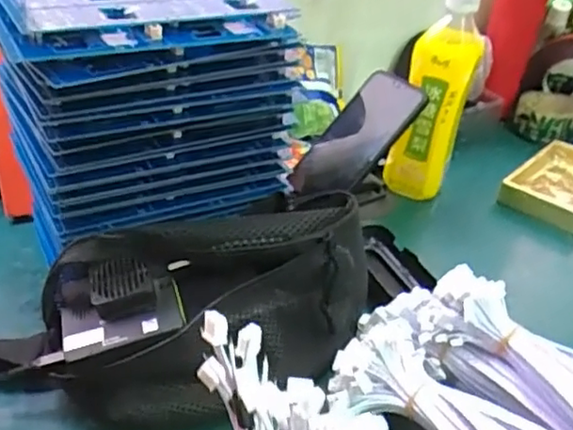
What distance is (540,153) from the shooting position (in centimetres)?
80.1

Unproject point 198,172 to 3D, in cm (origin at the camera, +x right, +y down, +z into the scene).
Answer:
(-6.5, -3.1, 46.5)

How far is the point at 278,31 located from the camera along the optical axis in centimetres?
42.5

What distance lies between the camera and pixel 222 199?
1.619 feet

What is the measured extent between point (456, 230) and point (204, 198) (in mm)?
344

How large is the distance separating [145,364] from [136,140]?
147 millimetres

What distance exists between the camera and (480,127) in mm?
874

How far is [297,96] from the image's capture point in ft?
1.542

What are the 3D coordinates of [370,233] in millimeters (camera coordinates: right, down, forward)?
(80, 18, 619)

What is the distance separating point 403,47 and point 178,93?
498mm

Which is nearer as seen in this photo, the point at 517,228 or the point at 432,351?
the point at 432,351

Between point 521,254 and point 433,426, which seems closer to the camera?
point 433,426

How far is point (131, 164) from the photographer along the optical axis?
427mm

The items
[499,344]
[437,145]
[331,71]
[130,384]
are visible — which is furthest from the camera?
[331,71]

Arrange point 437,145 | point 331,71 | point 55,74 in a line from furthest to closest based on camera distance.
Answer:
point 331,71
point 437,145
point 55,74

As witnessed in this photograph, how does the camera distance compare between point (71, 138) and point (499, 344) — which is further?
point (499, 344)

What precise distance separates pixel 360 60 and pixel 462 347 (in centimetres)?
47.6

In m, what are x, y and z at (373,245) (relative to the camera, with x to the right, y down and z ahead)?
(0.082, 0.029, 0.615)

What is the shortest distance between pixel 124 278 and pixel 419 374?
20.9 cm

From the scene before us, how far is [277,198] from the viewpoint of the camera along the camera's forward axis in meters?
0.504

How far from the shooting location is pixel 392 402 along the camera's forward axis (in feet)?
1.384

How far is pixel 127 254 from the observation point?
41.0 centimetres

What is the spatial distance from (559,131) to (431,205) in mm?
248
